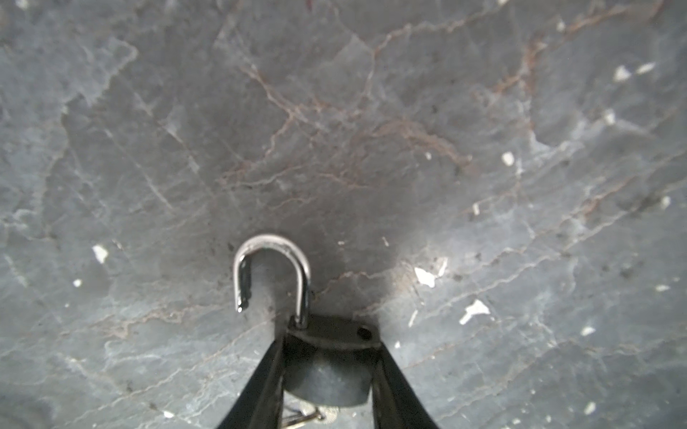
Relative to the camera, the dark padlock @ (326,374) sits at a depth of 7.9 centimetres.
